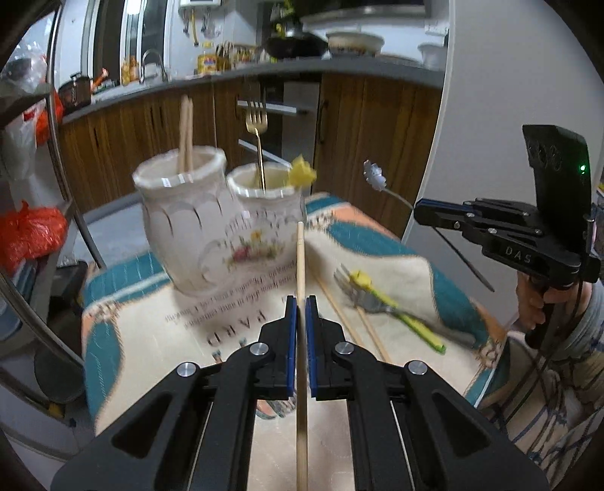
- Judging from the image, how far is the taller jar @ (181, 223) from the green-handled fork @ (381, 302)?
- 20.9cm or so.
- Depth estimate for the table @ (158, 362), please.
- Somewhere near 16.4cm.
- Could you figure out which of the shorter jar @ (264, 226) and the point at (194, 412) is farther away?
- The shorter jar @ (264, 226) is the more distant one.
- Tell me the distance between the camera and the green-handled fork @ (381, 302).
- Estimated at 23.4cm.
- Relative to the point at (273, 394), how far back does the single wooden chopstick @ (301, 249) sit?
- 9.6cm behind.
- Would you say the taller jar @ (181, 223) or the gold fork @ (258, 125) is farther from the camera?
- Looks like the gold fork.
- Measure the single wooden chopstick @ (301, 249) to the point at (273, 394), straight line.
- Roughly 10.7cm.
